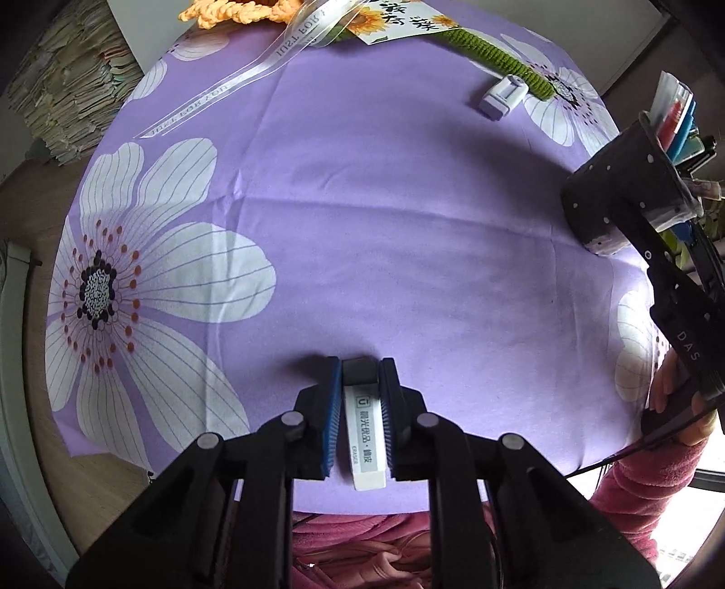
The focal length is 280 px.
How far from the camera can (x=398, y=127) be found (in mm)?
153

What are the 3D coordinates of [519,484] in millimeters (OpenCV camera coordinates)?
(38, 46, 48)

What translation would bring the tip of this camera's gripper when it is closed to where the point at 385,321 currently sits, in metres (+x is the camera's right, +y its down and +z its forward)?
(0.010, -0.023, 0.001)

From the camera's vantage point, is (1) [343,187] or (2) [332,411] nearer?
(2) [332,411]

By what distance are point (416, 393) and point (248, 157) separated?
15.3cm

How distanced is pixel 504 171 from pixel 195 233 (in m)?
0.193

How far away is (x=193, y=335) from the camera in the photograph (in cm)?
12.2

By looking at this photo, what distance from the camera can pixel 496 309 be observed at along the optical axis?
0.137m

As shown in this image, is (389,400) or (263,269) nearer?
(389,400)

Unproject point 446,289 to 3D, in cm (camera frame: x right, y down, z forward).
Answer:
(4.1, -0.3, 13.6)

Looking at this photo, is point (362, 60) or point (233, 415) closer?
point (233, 415)

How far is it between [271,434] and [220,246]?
103 millimetres

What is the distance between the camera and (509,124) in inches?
6.52

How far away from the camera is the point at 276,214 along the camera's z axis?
136 mm

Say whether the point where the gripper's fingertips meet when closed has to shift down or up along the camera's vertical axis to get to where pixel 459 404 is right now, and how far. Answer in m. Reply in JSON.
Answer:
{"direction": "down", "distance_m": 0.020}

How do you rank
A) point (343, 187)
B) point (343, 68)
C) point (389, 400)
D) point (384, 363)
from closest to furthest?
point (389, 400) → point (384, 363) → point (343, 187) → point (343, 68)

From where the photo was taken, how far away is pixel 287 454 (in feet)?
0.208

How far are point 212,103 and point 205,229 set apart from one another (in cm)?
11.4

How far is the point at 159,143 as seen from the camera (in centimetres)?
13.9

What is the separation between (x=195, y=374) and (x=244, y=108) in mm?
174

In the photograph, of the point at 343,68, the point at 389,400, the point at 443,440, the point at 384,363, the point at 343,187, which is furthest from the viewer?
the point at 343,68

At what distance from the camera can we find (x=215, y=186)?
136mm

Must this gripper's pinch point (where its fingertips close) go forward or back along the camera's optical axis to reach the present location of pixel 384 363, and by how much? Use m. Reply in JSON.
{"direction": "back", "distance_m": 0.019}

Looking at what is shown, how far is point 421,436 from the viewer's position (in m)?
0.072

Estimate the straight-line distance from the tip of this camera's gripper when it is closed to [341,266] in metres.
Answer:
0.051

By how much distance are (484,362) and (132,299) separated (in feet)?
0.661

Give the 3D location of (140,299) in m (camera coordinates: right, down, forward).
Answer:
(-0.128, 0.002, 0.122)
